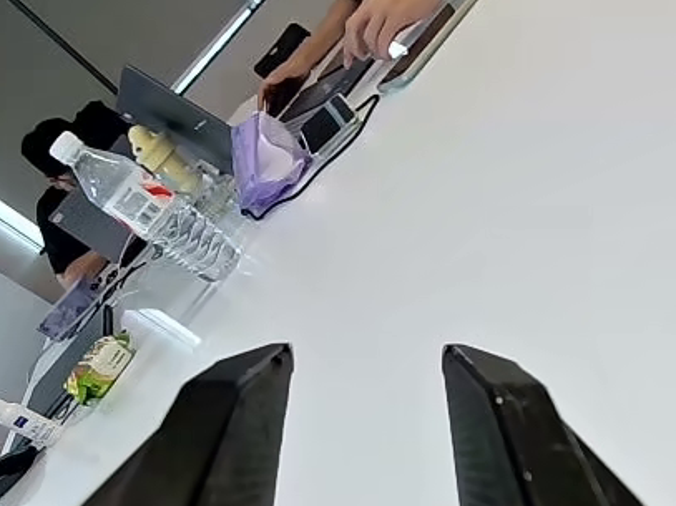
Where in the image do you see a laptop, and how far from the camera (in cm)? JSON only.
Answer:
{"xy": [171, 97], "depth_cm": 71.7}

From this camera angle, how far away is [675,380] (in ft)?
0.48

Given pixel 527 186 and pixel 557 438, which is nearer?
pixel 557 438

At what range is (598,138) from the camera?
0.27 metres

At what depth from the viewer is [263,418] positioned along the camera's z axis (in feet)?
0.26

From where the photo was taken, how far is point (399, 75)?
603mm

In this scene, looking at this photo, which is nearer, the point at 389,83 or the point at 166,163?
the point at 389,83

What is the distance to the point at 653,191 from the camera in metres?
0.21

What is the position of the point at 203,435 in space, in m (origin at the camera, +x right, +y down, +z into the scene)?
(-0.018, 0.024, 0.064)

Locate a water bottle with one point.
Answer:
(138,193)

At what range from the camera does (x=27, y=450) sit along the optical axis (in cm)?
66.3

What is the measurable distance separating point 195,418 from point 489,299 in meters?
0.19

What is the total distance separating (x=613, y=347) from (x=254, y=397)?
14.7cm

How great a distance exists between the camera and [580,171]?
258 mm

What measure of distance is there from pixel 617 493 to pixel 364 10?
758mm

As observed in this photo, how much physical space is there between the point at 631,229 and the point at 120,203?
502 mm

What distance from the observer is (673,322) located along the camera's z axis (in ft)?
0.53

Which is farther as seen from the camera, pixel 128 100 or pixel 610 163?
pixel 128 100

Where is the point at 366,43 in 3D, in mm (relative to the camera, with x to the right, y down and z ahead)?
(41, -276, 732)
